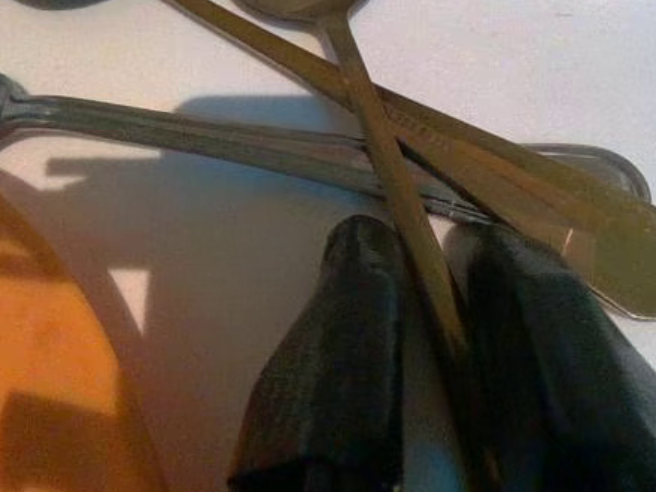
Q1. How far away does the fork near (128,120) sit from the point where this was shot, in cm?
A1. 11.8 centimeters

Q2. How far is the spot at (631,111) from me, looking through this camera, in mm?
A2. 107 millimeters

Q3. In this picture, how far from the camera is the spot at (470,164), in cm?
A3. 10.5 centimeters

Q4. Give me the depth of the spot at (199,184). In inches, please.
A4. 4.6 inches

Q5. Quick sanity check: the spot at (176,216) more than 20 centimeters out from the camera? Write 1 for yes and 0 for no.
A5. 0

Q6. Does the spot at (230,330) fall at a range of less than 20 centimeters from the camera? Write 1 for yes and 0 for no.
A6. 1

